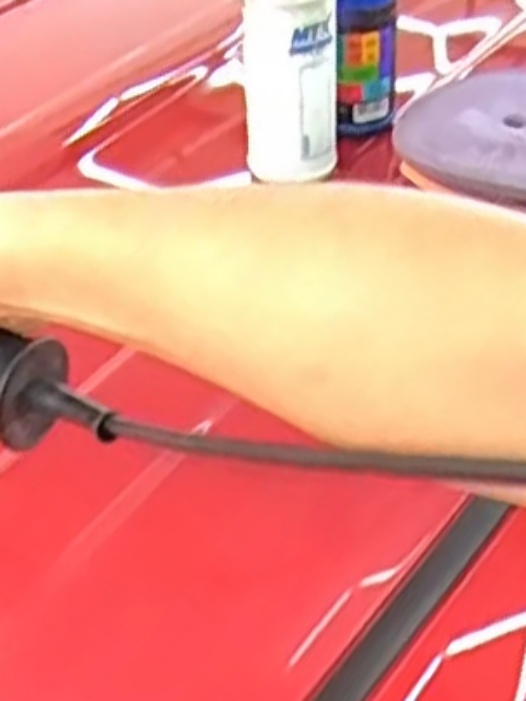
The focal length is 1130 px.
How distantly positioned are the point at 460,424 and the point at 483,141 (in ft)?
1.289

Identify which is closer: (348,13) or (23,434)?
(23,434)

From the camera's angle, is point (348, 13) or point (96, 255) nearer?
point (96, 255)

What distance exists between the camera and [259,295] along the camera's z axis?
35.3cm

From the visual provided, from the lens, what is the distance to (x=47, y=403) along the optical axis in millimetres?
477

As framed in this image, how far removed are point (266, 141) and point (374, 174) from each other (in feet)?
0.373

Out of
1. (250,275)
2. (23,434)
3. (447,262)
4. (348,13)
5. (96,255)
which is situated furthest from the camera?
(348,13)

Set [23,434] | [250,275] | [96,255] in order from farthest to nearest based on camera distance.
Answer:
[23,434], [96,255], [250,275]

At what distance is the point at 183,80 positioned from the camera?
290.7 centimetres

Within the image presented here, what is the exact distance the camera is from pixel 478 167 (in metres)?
0.654

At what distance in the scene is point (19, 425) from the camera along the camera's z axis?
1.580 ft

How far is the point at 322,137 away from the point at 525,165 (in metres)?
0.138

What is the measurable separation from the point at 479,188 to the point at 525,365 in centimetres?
36.4

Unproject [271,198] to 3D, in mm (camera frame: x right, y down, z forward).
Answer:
(3, -49, 365)

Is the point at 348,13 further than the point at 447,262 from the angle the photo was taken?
Yes

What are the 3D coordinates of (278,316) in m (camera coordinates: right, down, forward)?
(0.005, -0.011, 0.348)

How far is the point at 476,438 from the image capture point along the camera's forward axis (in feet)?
1.076

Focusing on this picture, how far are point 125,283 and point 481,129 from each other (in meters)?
0.377

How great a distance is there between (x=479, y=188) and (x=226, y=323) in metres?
0.336

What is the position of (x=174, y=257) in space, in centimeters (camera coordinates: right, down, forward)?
(-3.0, -3.1, 37.6)

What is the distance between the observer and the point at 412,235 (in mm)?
330

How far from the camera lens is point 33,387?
47.6cm

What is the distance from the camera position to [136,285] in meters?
0.386
